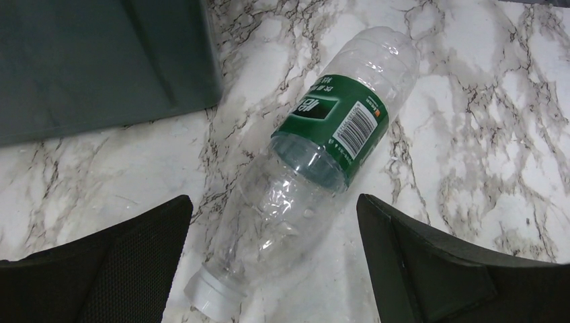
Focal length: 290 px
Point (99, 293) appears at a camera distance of 0.075 m.
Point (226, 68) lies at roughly 0.272 m from the camera.
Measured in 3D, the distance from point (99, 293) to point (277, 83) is 0.224 m.
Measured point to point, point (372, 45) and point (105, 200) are 0.226 m apart.
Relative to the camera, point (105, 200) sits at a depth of 0.218 m.
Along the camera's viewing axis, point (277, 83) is 0.267 m out.
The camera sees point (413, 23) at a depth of 0.304 m.
